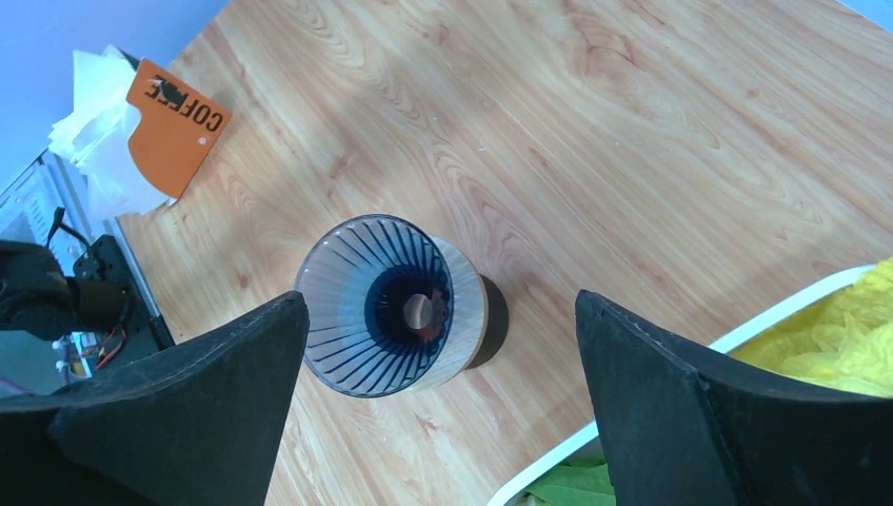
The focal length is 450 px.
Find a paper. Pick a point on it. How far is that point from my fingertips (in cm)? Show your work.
Where the fingertips would meet: pixel (423, 305), depth ≈ 14.9 cm
Paper: pixel (91, 136), depth ≈ 45.7 cm
Ahead = object depth - fingertip depth = 45.7 - 14.9 = 30.8 cm
Right of the fingertips ≈ -35.3 cm
Down from the fingertips ≈ -13.4 cm
Straight-line distance = √(ahead² + right² + down²) = √(30.8² + (-35.3)² + (-13.4)²) = 48.7 cm
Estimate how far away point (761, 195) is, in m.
0.364
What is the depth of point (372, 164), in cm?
48.7
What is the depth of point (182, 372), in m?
0.083
